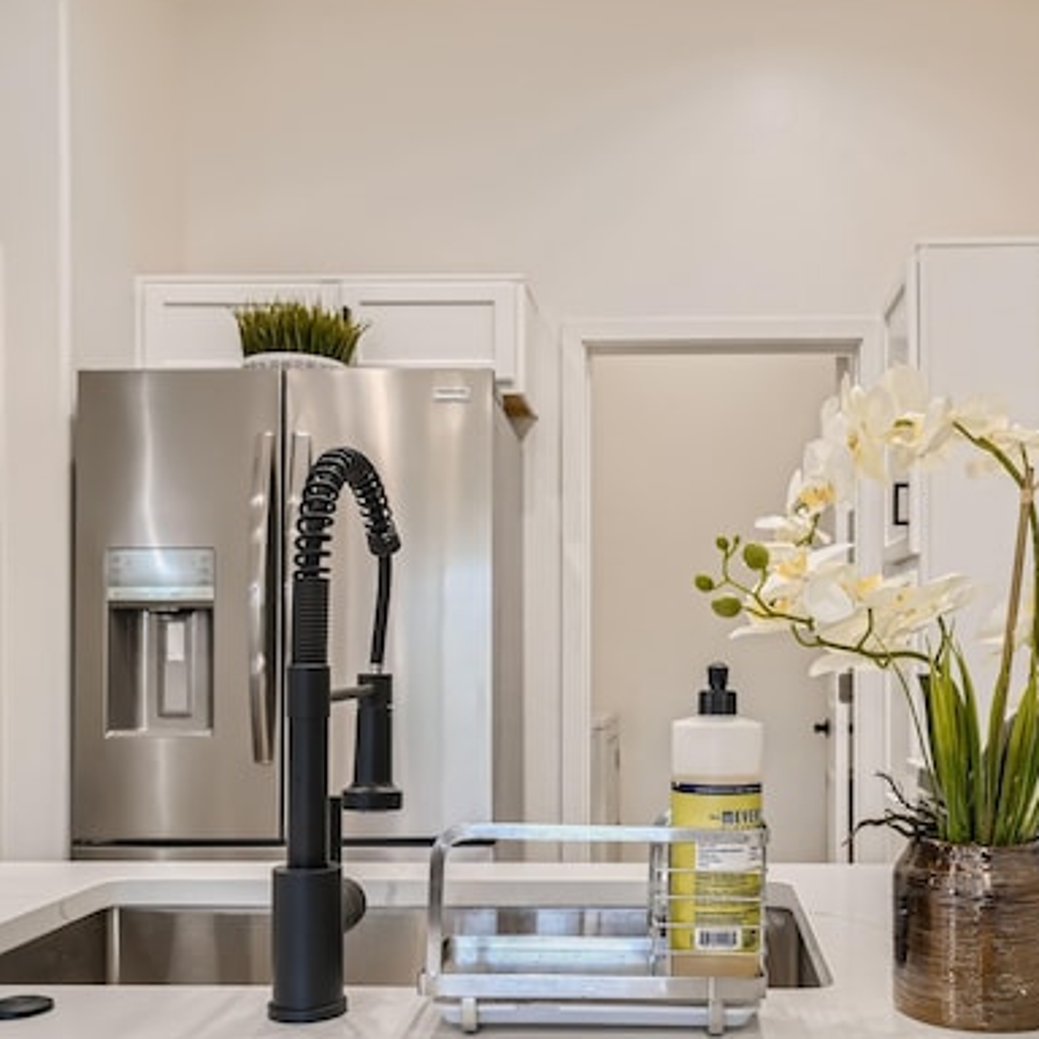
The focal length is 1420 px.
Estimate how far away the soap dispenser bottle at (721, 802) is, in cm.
103.8
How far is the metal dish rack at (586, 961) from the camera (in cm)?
101.8
